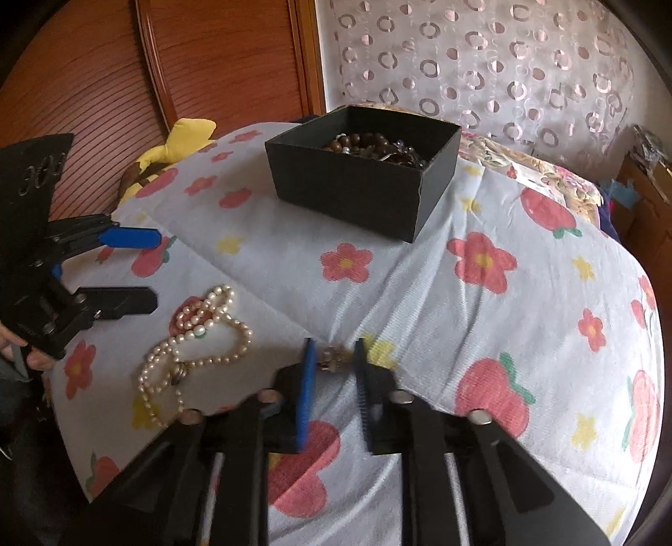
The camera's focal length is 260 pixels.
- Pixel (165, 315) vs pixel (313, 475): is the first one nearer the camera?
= No
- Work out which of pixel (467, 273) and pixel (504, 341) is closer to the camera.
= pixel (504, 341)
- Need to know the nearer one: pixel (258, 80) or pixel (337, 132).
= pixel (337, 132)
